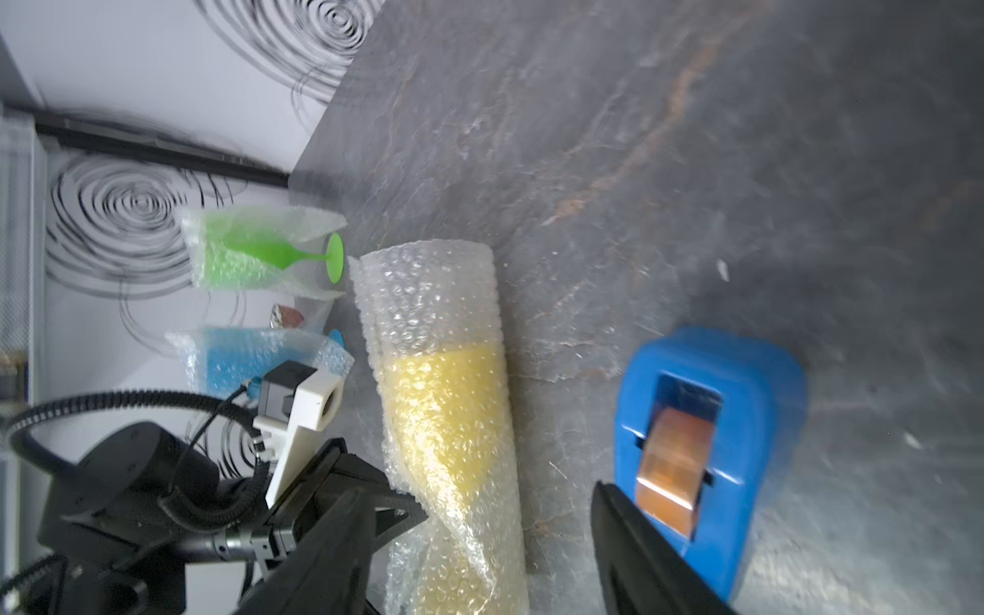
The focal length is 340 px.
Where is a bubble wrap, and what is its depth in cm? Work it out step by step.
Position in the image: (425, 285)
Opposite edges: (384, 437), (511, 423)
Span in the image = √((511 - 384)² + (437 - 423)²) = 128 px
True span ≈ 8.8 cm
Distance from the camera = focal length × true span / span in the image = 340 × 8.8 / 128 = 23.4 cm
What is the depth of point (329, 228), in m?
0.51
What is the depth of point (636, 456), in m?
0.15
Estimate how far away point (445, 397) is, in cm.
22.0
